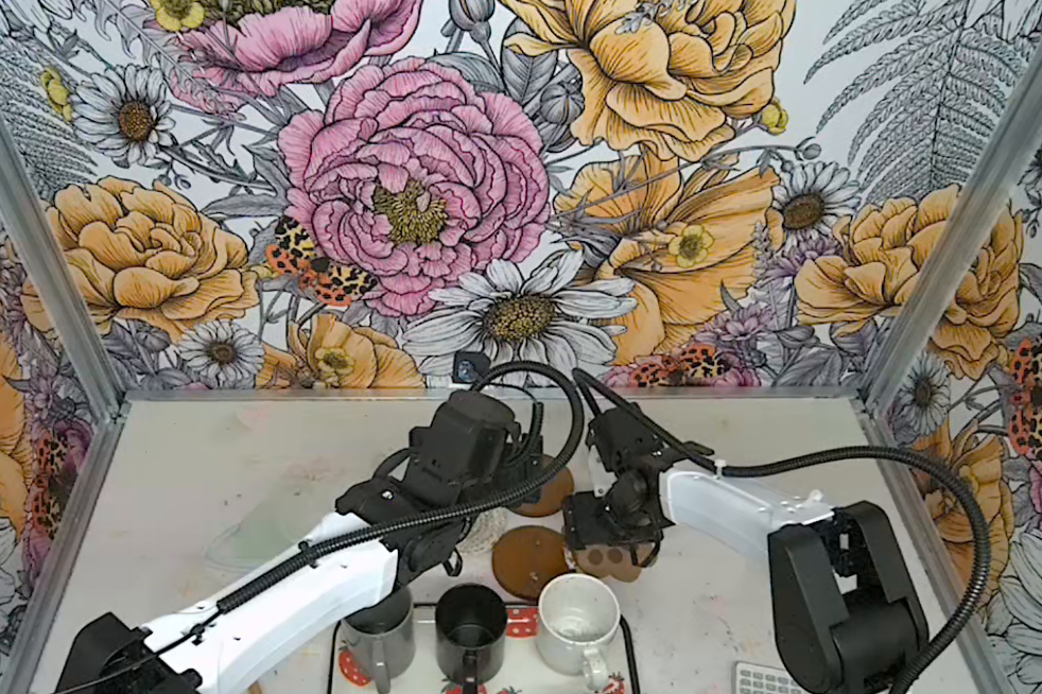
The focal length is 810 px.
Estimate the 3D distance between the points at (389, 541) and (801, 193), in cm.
78.0
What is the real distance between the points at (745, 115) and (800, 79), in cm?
6.8
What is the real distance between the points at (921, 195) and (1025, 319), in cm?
20.5
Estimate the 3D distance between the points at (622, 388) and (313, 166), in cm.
59.1
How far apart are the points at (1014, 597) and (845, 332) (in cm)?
44.0
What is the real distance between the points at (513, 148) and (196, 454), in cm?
60.9
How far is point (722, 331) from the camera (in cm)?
121.6
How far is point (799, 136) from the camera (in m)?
0.985
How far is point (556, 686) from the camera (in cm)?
92.8
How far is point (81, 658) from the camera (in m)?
0.474
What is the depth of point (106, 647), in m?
0.469
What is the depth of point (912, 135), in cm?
98.4
